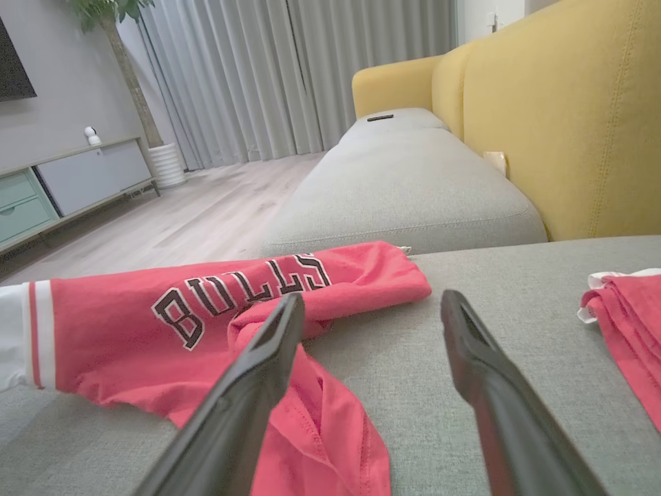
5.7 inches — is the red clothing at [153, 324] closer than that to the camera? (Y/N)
N
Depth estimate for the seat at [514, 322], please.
10.3 inches
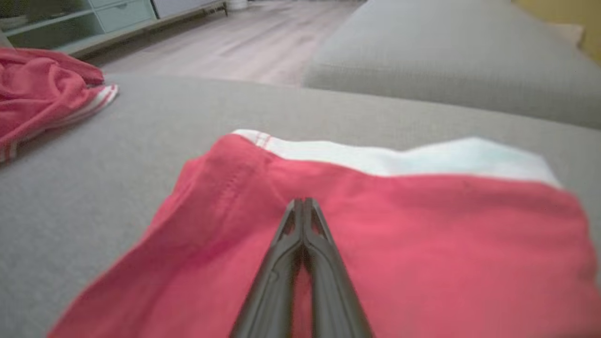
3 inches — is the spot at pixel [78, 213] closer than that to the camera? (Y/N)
N
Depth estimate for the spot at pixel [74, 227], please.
5.3 inches
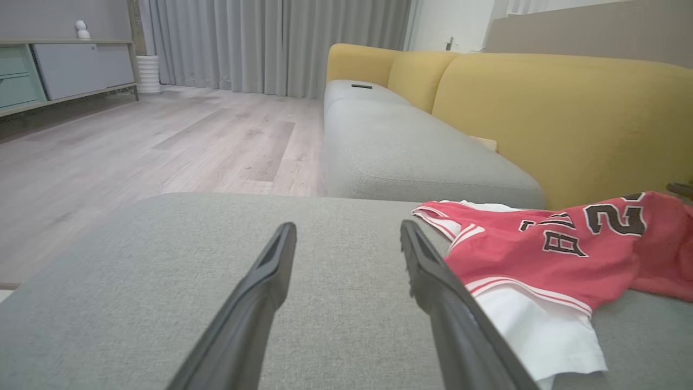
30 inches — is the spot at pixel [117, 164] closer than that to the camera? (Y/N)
N
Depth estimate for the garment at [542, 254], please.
11.0 inches
